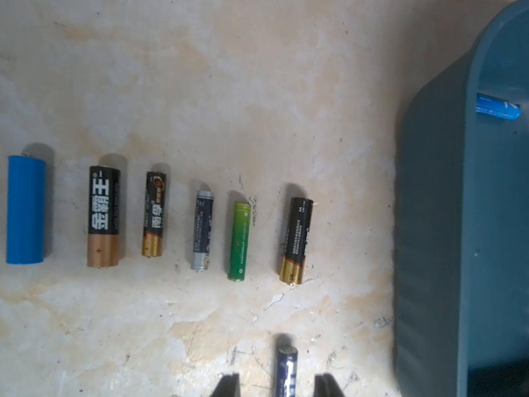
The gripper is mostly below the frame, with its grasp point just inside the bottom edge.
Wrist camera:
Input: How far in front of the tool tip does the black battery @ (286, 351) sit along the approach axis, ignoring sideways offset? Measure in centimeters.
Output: 5.6 centimetres
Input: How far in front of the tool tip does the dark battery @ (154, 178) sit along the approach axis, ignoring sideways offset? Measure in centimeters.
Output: 7.8 centimetres
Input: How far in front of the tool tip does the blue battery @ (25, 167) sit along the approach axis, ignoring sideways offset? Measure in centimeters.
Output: 6.6 centimetres
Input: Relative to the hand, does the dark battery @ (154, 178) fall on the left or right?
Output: left
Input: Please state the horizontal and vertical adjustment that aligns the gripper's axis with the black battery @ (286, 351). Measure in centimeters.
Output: 0.1 centimetres right, 4.8 centimetres down
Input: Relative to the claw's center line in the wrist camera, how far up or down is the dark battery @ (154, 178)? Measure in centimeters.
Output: 4.7 centimetres up
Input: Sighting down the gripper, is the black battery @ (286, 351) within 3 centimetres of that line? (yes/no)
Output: no
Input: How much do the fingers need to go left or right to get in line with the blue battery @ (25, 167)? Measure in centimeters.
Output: 12.3 centimetres left
